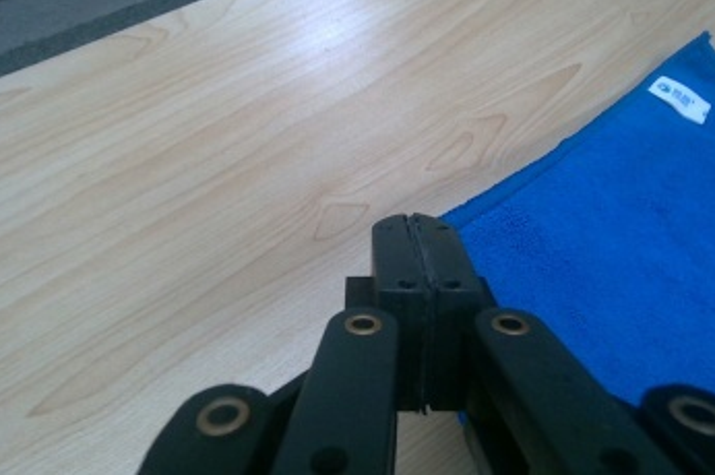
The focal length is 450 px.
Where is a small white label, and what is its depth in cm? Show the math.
Position in the image: (691, 106)
Edges: (657, 81), (705, 116)
Span in the image = √((705 − 657)² + (116 − 81)²) = 59 px
True span ≈ 3.3 cm
Distance = focal length × true span ÷ span in the image = 450 × 3.3 ÷ 59 = 25.2 cm
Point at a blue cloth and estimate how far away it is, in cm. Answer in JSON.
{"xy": [633, 240], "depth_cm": 21.1}
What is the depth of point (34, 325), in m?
0.179
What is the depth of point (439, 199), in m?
0.220
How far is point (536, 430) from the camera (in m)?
0.053
